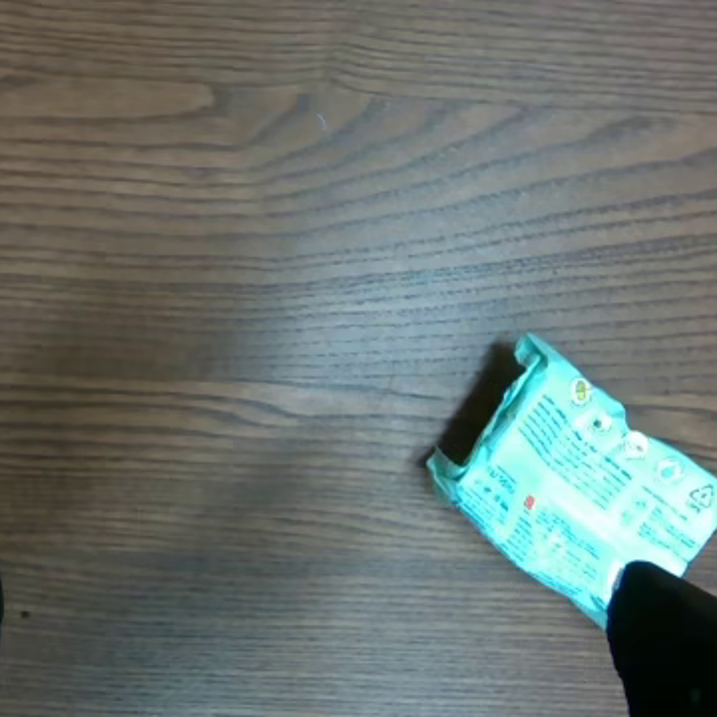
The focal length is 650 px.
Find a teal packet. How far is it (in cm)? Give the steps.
Pixel: (578, 490)
Endpoints: (524, 568), (631, 430)
Apparent span = sqrt((631 - 524)^2 + (568 - 430)^2) = 175 px
Real span ≈ 6.8 cm
Distance from the camera = focal length * real span / apparent span = 650 * 6.8 / 175 = 25.3 cm
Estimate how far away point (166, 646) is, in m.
0.266
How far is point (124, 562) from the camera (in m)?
0.265
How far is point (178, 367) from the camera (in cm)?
26.6
